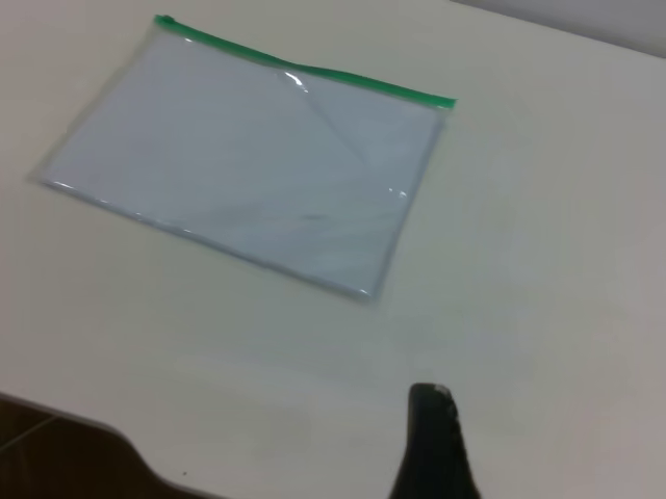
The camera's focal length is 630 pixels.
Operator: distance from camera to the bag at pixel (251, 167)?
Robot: 580 millimeters
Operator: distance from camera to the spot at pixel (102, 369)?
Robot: 469 millimeters
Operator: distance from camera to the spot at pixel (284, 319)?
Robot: 504 millimeters
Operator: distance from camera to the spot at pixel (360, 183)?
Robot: 582 millimeters
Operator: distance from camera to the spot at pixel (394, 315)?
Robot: 514 millimeters
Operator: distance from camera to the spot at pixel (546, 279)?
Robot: 545 millimeters
